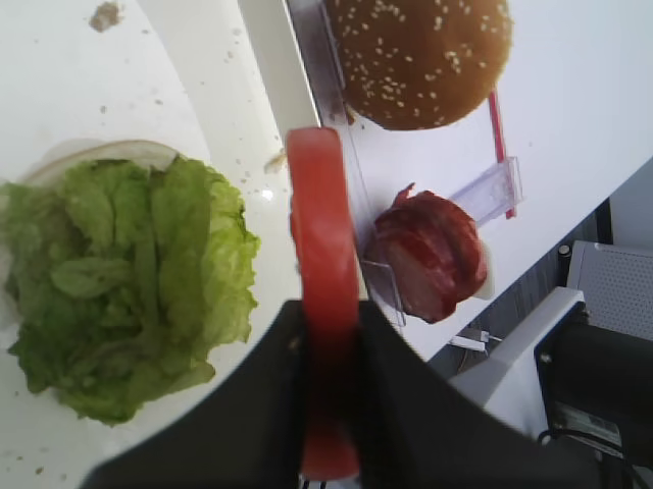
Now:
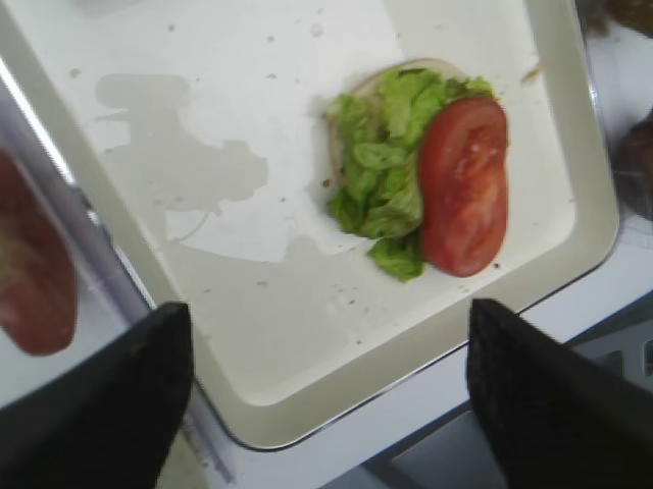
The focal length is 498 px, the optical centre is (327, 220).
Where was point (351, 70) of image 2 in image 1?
[27, 150]
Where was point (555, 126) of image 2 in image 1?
hidden
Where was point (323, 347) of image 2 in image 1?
out of view
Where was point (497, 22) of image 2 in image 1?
[232, 102]
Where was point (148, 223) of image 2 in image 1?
out of view
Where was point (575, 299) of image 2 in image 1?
hidden
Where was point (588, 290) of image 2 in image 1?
hidden
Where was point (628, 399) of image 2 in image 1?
on the gripper
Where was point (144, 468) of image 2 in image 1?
on the gripper
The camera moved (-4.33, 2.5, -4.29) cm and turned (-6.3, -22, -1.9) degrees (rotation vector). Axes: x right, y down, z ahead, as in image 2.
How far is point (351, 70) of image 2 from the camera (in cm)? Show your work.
Same point in image 1: (27, 150)
Lens distortion: small
Corrected for the turn = (27, 150) rotated by (6.3, 22, 1.9) degrees = (247, 100)
Parallax in x = 247 − 351 = -104 px
Pixels from centre = 247 − 327 = -80 px
Depth = (focal length × move right − pixels from centre × move ahead) / parallax = (498 × (-4.33) − (-80) × (-4.29)) / (-104) = (-2156.34 − 343.2) / (-104) = -2499.54 / (-104) = 24.0 cm
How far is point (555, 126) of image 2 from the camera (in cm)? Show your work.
Same point in image 1: hidden, so can't triangulate
Estimated depth ≈ 29.4 cm
